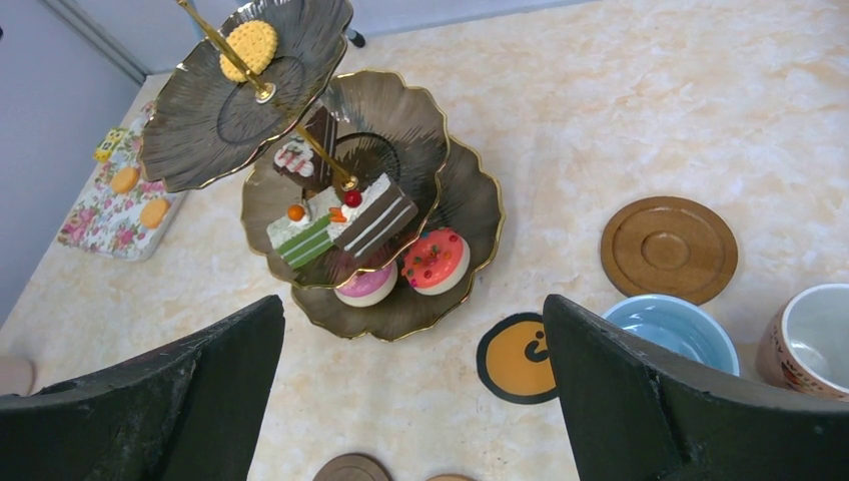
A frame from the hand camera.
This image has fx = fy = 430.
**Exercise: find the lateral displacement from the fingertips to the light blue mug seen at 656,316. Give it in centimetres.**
From here, 18 cm to the right.

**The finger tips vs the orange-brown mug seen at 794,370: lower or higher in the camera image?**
In the camera image, the finger tips appear higher than the orange-brown mug seen at 794,370.

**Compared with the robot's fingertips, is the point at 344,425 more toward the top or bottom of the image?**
The point at 344,425 is closer to the bottom edge than the robot's fingertips.

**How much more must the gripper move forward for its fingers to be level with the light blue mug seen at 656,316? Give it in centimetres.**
Approx. 9 cm.

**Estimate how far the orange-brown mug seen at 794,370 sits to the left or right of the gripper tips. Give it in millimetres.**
My estimate is 235 mm to the right.

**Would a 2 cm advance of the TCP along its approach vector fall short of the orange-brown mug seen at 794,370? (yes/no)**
Yes

